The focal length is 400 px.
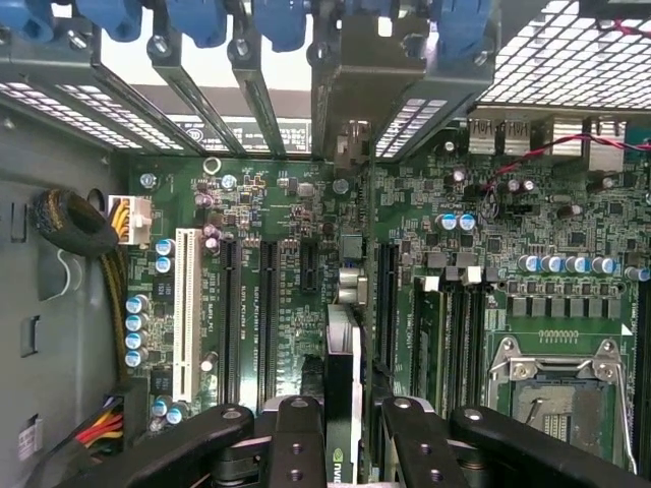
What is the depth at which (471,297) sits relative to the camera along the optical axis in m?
0.210

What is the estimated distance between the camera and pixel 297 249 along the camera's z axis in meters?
0.211

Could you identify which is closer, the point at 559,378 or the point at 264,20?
the point at 264,20

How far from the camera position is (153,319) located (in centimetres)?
20.7

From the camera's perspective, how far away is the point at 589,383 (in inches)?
8.46

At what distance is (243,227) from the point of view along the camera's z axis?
8.25 inches

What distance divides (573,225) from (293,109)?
16.9 cm

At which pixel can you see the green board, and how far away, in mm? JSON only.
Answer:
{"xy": [296, 215], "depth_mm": 210}

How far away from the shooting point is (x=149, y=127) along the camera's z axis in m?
0.158

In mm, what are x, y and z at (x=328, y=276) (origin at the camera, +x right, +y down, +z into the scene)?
(2, 14, 211)

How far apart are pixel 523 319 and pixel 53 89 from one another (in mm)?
227

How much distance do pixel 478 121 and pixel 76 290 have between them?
0.202 metres

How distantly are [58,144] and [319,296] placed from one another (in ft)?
0.443

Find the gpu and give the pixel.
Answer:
(344, 391)

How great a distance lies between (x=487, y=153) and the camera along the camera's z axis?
198 mm

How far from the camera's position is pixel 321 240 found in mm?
211

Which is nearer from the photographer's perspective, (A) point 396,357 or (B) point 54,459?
(B) point 54,459

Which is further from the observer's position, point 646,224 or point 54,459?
point 646,224

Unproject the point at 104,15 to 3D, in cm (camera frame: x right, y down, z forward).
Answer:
(-5.0, -5.3, 9.0)
